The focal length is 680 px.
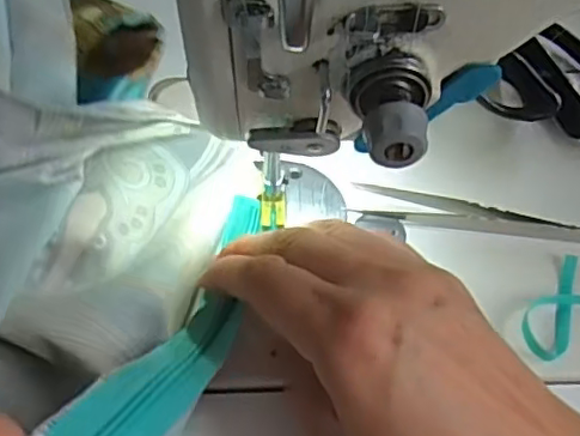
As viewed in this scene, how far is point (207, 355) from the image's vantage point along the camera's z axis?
0.249 m

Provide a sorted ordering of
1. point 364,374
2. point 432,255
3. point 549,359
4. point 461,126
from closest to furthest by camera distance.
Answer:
point 364,374
point 549,359
point 432,255
point 461,126

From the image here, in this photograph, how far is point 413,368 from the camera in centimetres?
20.2

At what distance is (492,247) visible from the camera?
309mm

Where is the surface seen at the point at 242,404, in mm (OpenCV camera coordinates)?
(-20, 77, 279)

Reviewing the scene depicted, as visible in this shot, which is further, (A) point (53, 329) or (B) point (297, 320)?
(A) point (53, 329)

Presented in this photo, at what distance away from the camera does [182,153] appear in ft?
1.112

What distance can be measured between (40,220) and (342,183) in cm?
14.1

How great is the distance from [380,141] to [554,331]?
15.1 cm

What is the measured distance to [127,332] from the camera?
25.4 centimetres

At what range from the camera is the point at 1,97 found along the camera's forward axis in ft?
0.916

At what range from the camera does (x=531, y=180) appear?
33.6 centimetres

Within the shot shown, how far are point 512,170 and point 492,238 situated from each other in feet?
0.157

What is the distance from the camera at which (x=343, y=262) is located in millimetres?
233

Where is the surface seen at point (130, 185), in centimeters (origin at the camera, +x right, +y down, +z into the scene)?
(-7.4, -1.5, 31.2)

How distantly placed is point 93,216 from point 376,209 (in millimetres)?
130

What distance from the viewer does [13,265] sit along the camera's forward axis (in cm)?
25.6

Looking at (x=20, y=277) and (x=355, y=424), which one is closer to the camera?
(x=355, y=424)

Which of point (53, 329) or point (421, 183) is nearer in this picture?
point (53, 329)

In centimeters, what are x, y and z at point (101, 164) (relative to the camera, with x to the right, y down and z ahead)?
(-8.7, -2.4, 30.8)

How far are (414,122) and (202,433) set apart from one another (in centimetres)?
15.7

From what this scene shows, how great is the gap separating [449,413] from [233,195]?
0.517 feet

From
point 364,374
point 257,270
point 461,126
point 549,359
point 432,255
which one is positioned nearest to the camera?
point 364,374
